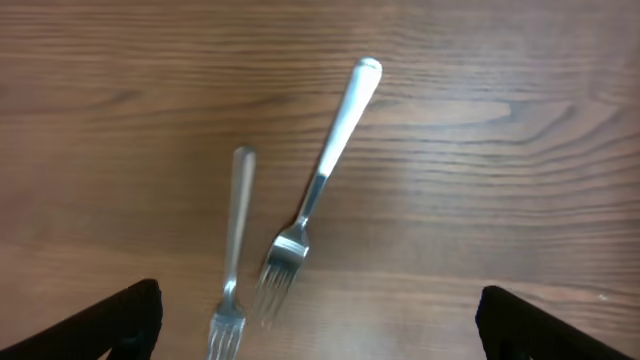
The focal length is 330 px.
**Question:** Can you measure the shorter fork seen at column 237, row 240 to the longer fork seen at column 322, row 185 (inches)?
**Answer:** 3.0 inches

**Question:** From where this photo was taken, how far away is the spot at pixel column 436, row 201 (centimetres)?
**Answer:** 22.3 centimetres

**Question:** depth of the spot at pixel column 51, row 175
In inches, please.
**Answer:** 9.7 inches

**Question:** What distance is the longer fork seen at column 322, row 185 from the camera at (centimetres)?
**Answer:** 22.8 centimetres

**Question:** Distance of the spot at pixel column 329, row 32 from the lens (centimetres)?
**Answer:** 21.3 centimetres

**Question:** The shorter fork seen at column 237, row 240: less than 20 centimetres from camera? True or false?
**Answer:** False

